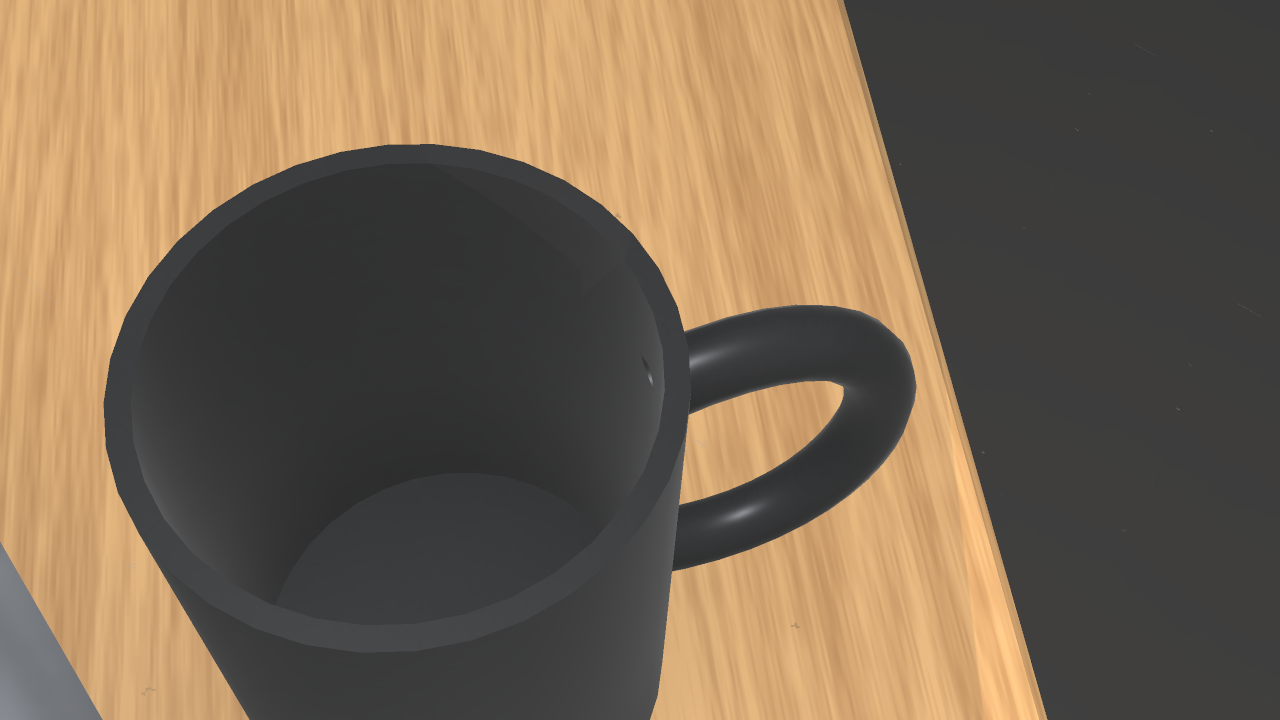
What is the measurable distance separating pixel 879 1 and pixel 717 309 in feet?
3.293

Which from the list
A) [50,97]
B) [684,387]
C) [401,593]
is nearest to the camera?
[684,387]

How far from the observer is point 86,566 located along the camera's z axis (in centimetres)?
26.6

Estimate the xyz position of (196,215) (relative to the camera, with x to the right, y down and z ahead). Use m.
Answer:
(-0.083, -0.027, 0.302)

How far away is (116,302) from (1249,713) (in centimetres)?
84.5

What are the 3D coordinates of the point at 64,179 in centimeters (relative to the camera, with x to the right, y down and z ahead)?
(-10.9, -3.4, 30.5)

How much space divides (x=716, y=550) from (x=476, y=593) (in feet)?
0.139

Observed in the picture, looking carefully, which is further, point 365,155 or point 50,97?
point 50,97

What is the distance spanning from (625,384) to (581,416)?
0.025 meters

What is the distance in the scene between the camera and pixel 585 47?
1.067ft

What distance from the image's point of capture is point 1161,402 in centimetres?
107.1

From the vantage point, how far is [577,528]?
26.7 centimetres

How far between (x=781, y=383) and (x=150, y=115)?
167 millimetres

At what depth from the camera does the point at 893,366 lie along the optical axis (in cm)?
21.1

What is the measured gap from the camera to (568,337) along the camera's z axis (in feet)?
0.727

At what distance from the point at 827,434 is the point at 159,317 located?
98 millimetres

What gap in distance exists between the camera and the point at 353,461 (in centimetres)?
25.7

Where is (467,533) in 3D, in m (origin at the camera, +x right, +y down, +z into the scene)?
(-0.029, 0.029, 0.266)

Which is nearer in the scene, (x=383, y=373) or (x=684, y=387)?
(x=684, y=387)

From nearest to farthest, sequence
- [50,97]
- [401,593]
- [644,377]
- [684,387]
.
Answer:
[684,387]
[644,377]
[401,593]
[50,97]

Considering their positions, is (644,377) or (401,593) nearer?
(644,377)

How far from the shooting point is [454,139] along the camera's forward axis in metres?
0.313

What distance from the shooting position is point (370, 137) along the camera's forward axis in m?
0.312
